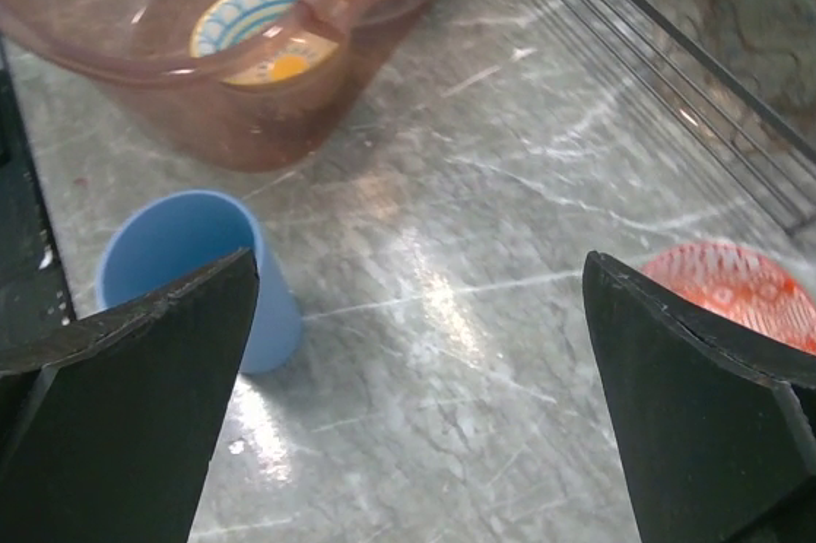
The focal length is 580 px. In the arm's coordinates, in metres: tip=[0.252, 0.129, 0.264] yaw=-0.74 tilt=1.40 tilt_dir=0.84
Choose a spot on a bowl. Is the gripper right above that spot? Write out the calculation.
Bowl: at (733, 280)
Where the gripper would land: (457, 421)
Gap right in the image ≈ 0.181 m
Gap up in the image ≈ 0.079 m
Image right, in the arm's axes = (cos(yaw), sin(yaw)) = (cos(-0.74), sin(-0.74)) = (0.738, -0.674)
Image up, in the arm's axes = (-sin(yaw), cos(yaw)) = (0.674, 0.738)
Move = gap right × image right + gap up × image up = 0.181 × (0.738, -0.674) + 0.079 × (0.674, 0.738) = (0.187, -0.064) m
Goal = tip + move = (0.252, 0.129) + (0.187, -0.064) = (0.439, 0.065) m
Length of the move = √(0.187² + (-0.064)²) = 0.198 m
Lined up (within 0.02 m)? 0.198 ≥ 0.02, so no
